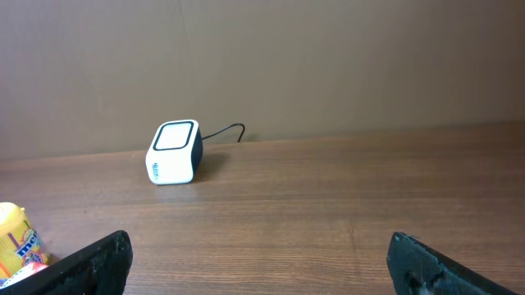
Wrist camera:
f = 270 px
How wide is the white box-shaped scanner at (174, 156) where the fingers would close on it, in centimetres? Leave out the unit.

10.1

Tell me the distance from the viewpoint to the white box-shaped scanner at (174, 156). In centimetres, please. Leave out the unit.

48.8

